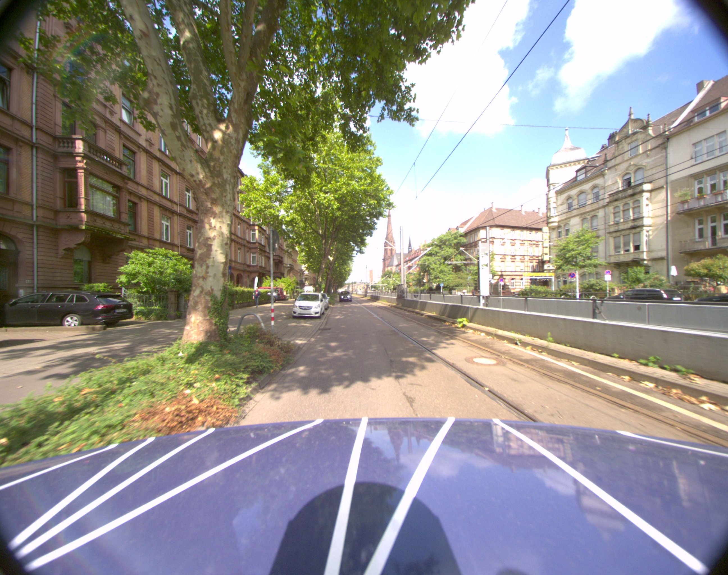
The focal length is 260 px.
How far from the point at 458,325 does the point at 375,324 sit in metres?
4.65

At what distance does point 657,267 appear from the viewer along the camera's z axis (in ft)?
85.1

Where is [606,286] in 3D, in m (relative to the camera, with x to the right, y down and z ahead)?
(24.08, -0.36, 25.55)

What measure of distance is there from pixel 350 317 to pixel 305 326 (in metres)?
4.56

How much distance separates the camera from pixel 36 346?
24.7 feet

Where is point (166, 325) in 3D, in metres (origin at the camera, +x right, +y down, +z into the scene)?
(-9.21, 1.62, 11.86)

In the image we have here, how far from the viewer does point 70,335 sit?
364 inches

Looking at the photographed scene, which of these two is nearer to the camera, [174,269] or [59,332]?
[59,332]

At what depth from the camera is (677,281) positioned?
24616mm

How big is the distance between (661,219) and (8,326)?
152 feet

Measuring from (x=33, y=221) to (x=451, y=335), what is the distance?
19629 mm

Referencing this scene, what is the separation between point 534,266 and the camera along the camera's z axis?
198ft

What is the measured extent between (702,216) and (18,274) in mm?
47540

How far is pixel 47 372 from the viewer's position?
16.7ft

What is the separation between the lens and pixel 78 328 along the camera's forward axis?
376 inches

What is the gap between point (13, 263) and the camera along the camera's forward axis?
1159cm

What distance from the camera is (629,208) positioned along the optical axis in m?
27.6

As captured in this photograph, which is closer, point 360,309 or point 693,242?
point 360,309

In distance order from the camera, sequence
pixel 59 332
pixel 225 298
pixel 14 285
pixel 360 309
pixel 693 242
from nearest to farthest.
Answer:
pixel 225 298, pixel 59 332, pixel 14 285, pixel 360 309, pixel 693 242

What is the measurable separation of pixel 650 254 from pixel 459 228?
4584 centimetres

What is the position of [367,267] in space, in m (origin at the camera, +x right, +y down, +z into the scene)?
(0.39, -4.56, 51.99)

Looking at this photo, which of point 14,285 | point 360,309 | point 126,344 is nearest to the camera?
point 126,344
